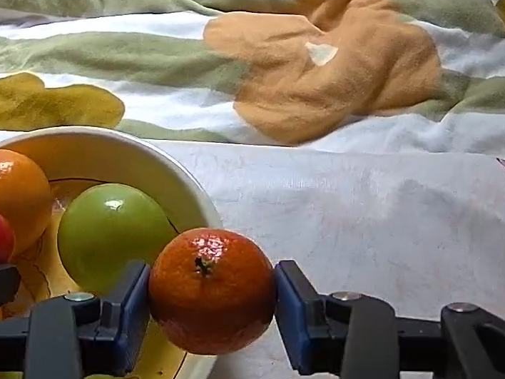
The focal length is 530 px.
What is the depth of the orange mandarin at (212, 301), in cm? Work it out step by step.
Real size ≈ 3.2 cm
Opposite edges: (212, 228), (212, 355)
Apparent size = 355 - 228 = 127 px
Depth = focal length · real size / apparent size = 530 · 3.2 / 127 = 13.4 cm
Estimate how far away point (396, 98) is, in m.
0.562
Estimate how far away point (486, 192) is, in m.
0.274
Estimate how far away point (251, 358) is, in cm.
24.0
